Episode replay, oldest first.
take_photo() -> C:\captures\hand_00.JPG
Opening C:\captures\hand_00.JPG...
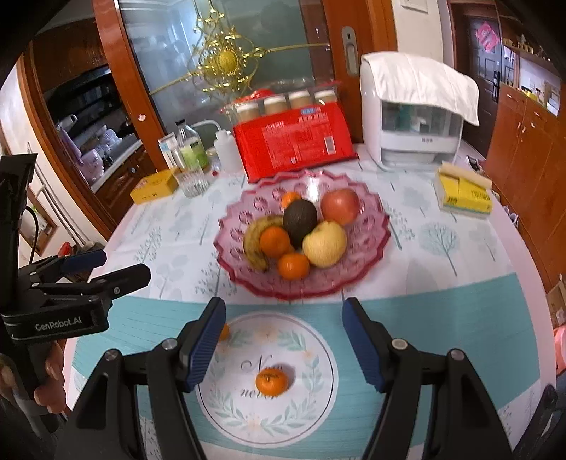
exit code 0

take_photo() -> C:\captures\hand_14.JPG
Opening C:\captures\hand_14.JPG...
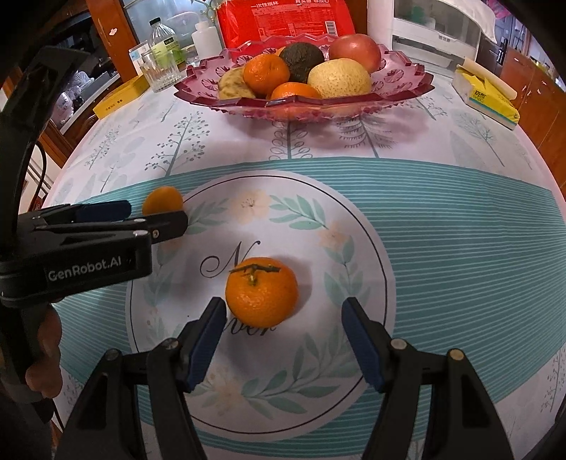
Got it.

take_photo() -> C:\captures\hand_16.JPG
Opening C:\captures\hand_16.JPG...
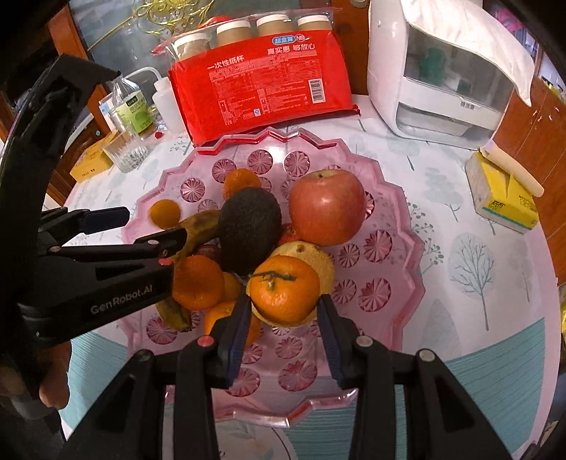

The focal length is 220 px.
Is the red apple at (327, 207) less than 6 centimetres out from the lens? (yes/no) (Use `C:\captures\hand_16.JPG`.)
No.
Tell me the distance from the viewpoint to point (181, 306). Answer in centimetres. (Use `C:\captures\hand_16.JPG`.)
16.1 centimetres.
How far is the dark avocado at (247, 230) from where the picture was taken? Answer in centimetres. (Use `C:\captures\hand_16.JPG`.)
17.5 centimetres.
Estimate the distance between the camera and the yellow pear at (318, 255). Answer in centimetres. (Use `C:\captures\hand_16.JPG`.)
15.9 centimetres.
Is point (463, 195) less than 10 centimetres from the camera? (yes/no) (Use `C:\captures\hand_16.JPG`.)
No.
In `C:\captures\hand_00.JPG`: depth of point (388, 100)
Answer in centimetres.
31.7 centimetres.
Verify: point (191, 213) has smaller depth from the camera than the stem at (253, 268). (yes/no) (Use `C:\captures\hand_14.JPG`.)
No.
